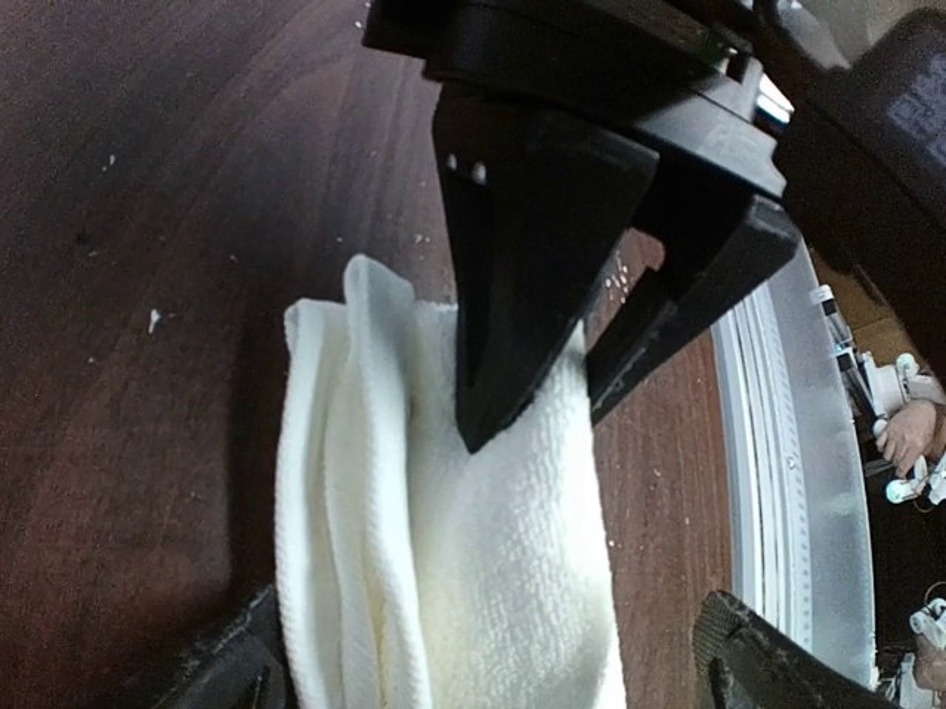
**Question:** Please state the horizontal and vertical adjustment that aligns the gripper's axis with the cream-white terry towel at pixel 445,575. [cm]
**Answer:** 1.0 cm left; 0.5 cm up.

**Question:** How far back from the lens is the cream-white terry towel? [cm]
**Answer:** About 10.0 cm.

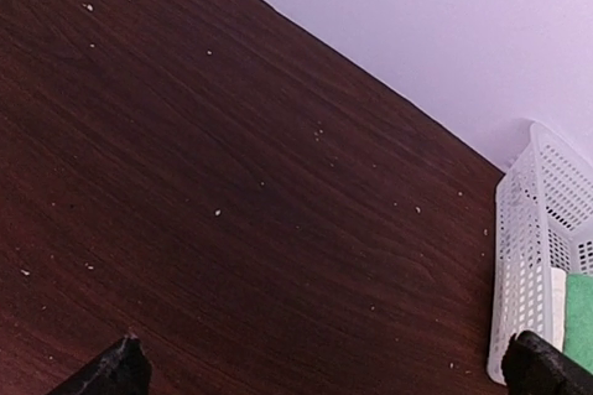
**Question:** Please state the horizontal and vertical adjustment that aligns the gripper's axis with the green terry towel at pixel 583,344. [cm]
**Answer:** 28.8 cm right; 26.6 cm down.

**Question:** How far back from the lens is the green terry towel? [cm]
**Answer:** About 36.5 cm.

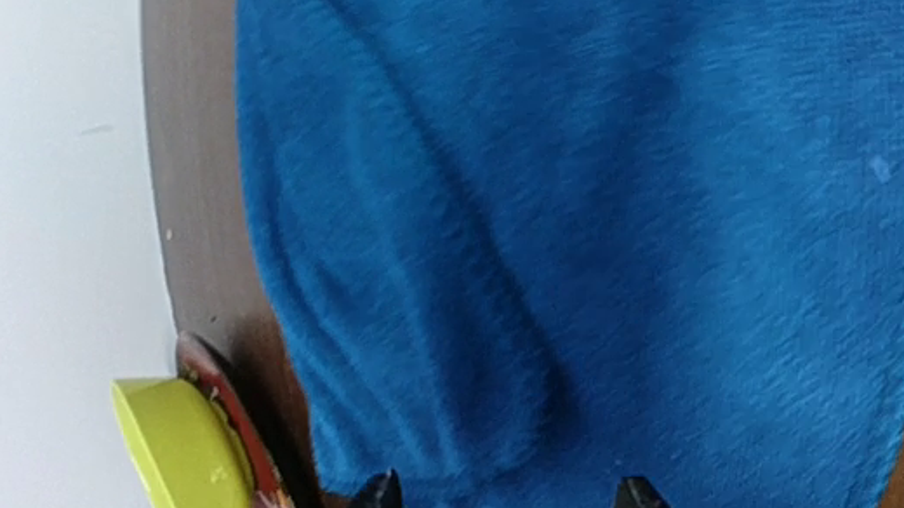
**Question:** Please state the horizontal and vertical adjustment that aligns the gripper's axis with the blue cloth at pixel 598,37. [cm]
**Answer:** 1.5 cm right; 7.3 cm up.

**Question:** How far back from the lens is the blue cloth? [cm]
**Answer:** About 9.3 cm.

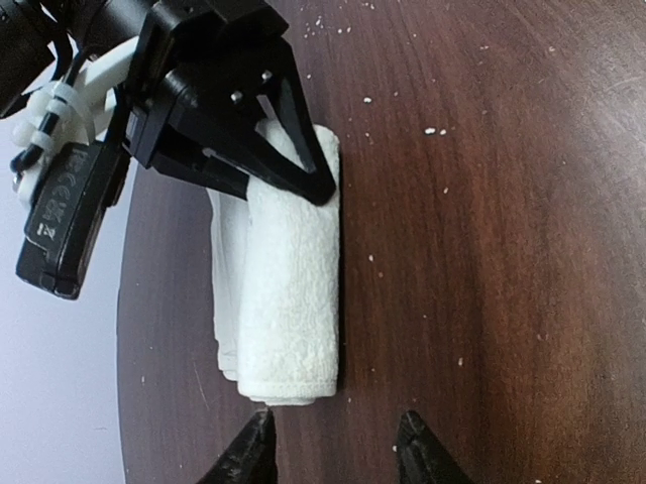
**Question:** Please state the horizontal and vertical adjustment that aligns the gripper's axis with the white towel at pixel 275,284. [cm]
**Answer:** 2.4 cm left; 1.9 cm up.

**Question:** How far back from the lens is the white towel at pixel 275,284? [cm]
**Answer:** About 13.5 cm.

